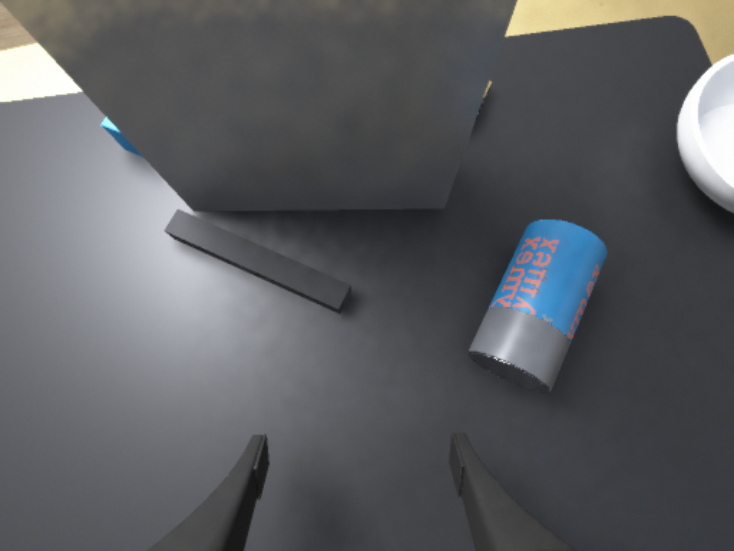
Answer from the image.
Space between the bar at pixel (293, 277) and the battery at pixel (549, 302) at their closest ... 0.055 m
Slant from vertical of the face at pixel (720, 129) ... 90°
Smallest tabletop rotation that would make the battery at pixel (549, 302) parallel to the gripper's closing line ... 61°
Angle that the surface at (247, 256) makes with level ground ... 0°
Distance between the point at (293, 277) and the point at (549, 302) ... 0.103 m
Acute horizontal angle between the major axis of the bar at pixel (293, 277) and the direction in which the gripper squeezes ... 25°
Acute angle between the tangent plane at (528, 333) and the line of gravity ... 82°
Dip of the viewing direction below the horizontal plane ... 73°
